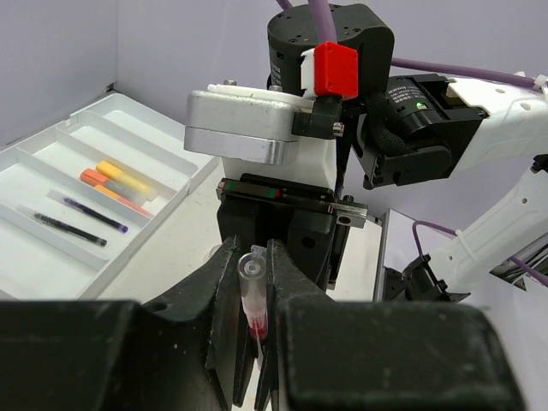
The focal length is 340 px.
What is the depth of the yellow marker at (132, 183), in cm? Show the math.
Actual size ≈ 11.8 cm
Opposite edges: (97, 164), (155, 196)
Apparent size = √((155 - 97)² + (196 - 164)²) = 66 px
Distance from the camera = focal length · actual size / apparent size = 340 · 11.8 / 66 = 60.8 cm
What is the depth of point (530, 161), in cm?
65.6
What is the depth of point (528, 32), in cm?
52.5
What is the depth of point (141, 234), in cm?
52.0
